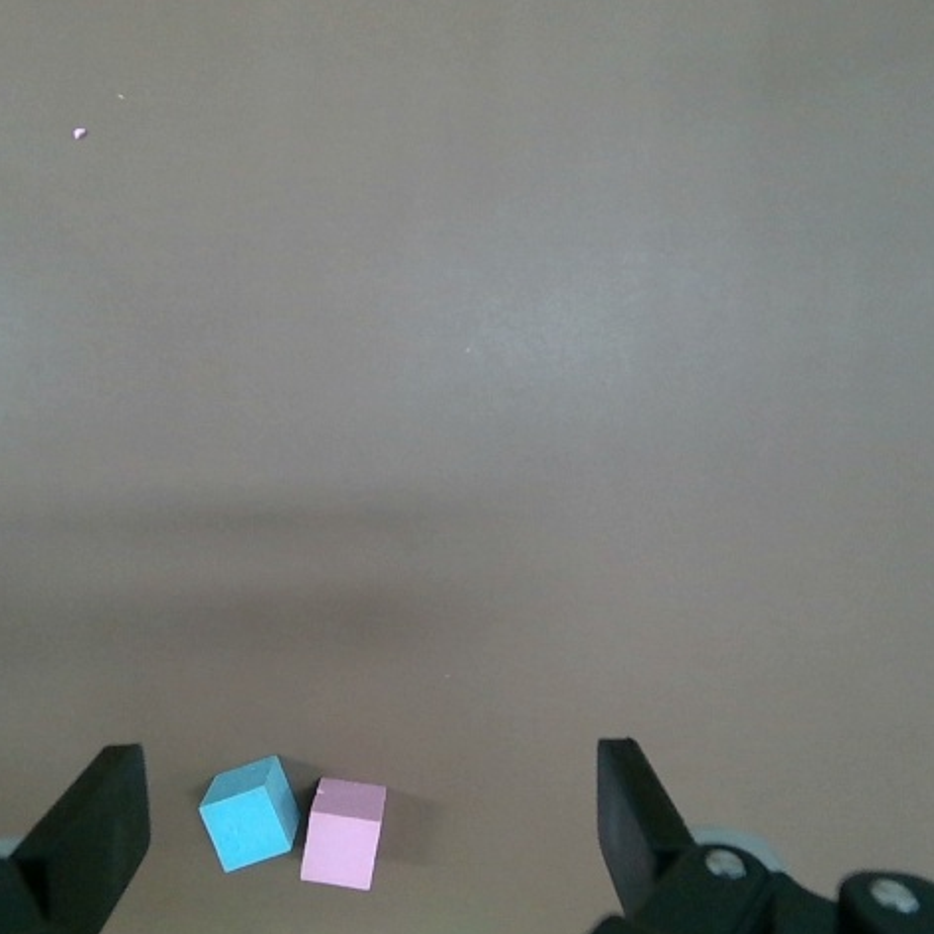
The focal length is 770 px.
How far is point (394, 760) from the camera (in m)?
0.678
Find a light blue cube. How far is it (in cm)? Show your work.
Pixel: (250, 814)
Opposite edges: (235, 770), (265, 860)
Span in pixels = √((265 - 235)² + (860 - 770)²) = 95 px
Real span ≈ 7.7 cm
Distance from the camera = focal length · real span / span in pixels = 770 · 7.7 / 95 = 62.4 cm
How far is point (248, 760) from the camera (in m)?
0.682
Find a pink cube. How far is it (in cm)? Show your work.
Pixel: (347, 814)
Opposite edges: (310, 827), (378, 839)
Span in pixels = √((378 - 310)² + (839 - 827)²) = 69 px
Real span ≈ 5.7 cm
Distance from the camera = focal length · real span / span in pixels = 770 · 5.7 / 69 = 63.6 cm
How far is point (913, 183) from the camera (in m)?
0.616
